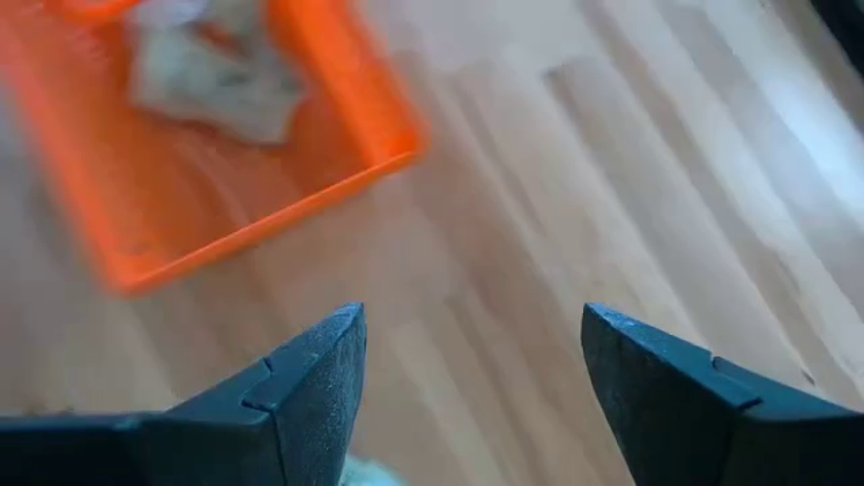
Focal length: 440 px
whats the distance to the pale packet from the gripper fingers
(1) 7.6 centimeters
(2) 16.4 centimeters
2
